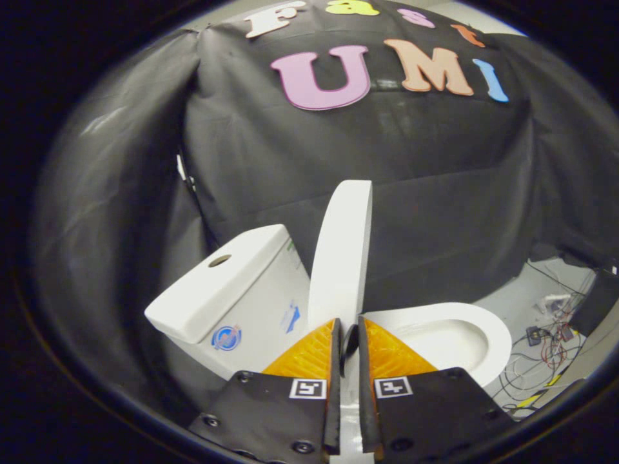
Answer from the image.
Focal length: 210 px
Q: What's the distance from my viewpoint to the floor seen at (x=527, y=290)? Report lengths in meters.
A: 0.592 m.
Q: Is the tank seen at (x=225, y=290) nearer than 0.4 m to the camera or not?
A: Yes.
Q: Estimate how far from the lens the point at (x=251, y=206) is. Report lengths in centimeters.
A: 64.7 cm.
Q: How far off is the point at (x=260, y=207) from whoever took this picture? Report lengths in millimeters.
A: 651 mm.
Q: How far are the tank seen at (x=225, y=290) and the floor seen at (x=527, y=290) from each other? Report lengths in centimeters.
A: 126.6 cm.
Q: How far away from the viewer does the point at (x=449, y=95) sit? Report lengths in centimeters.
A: 48.0 cm.
